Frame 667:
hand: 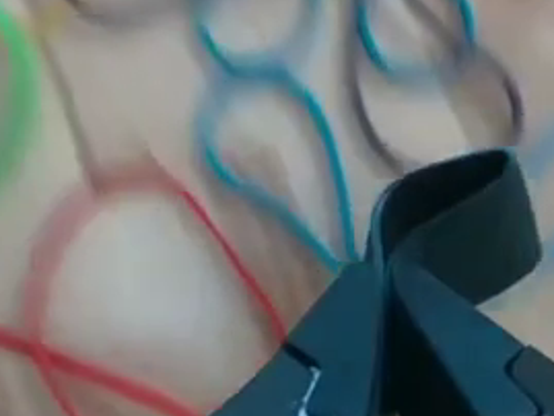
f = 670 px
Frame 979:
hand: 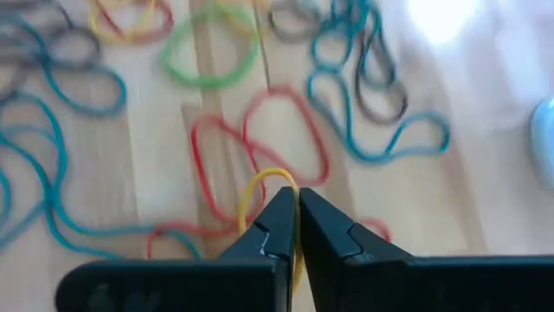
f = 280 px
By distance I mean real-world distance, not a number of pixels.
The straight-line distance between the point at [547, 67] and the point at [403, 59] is 15.6 cm.
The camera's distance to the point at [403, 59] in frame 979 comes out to 22.0 cm.
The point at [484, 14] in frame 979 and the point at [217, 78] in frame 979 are 25.2 cm apart.
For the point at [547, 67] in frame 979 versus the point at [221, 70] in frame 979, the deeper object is the point at [547, 67] in frame 979.
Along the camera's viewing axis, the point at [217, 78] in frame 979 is 18.0 cm out.
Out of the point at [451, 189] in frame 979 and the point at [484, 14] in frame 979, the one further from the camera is the point at [484, 14] in frame 979.
